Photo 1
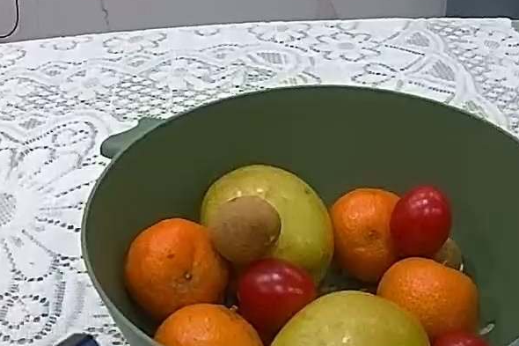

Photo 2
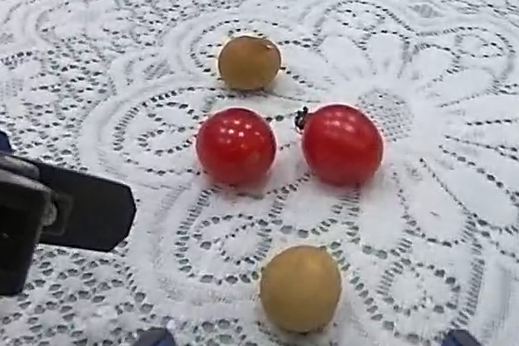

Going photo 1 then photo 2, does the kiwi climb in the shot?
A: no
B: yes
B

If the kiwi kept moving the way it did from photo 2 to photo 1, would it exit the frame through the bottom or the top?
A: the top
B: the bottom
B

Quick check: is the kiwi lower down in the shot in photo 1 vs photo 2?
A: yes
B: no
A

